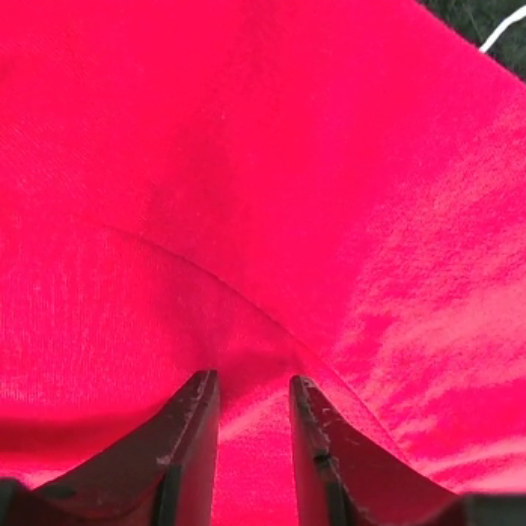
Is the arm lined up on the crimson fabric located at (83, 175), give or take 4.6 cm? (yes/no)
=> No.
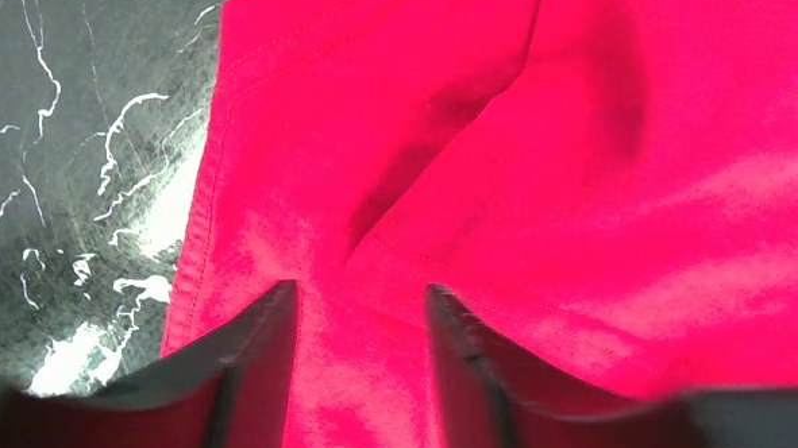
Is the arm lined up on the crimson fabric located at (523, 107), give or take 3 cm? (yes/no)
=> No.
